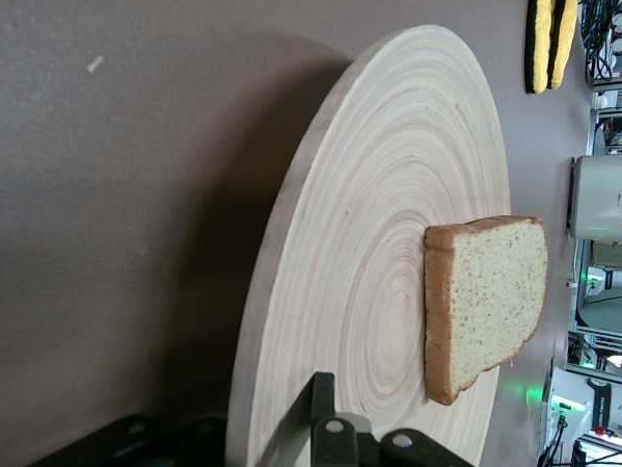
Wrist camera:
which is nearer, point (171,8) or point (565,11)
point (171,8)
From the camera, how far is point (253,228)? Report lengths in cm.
14.7 cm
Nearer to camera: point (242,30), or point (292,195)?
point (292,195)
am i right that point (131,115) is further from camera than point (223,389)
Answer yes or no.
no
